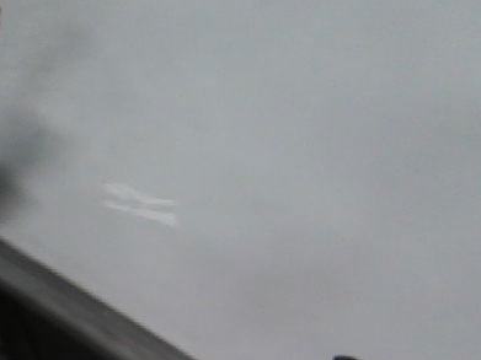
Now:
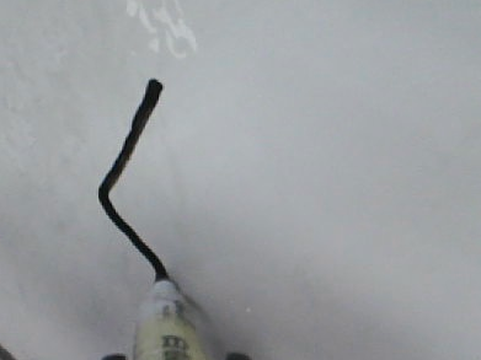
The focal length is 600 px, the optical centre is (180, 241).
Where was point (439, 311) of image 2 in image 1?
[278, 114]
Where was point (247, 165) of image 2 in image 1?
[163, 60]
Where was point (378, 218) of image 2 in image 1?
[238, 69]
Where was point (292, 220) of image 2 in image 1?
[191, 86]
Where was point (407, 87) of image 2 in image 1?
out of view
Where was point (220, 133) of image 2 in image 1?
[146, 46]
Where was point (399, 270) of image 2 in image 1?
[254, 97]
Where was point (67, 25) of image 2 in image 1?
[53, 8]
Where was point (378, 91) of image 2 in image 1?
out of view
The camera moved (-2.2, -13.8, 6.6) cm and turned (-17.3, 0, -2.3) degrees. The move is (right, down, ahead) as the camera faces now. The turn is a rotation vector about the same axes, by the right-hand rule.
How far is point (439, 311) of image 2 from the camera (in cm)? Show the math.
Same point in image 1: (278, 114)
Lens distortion: small
Without the rotation = (278, 114) rotated by (17.3, 0, 2.3) degrees = (299, -90)
Disparity in y = -90 - 311 = -401 px
Pixels from centre = -90 - 241 = -331 px
Depth = (focal length * move down - pixels from centre * move ahead) / disparity = (600 * (-13.8) - (-331) * 6.6) / (-401) = (-8280 - (-2184.6)) / (-401) = -6095.4 / (-401) = 15.2 cm
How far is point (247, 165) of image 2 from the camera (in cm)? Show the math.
Same point in image 1: (163, 60)
Lens distortion: small
Without the rotation = (163, 60) rotated by (17.3, 0, 2.3) degrees = (173, -166)
Disparity in y = -166 - 165 = -331 px
Pixels from centre = -166 - 241 = -407 px
Depth = (focal length * move down - pixels from centre * move ahead) / disparity = (600 * (-13.8) - (-407) * 6.6) / (-331) = (-8280 - (-2686.2)) / (-331) = -5593.8 / (-331) = 16.9 cm
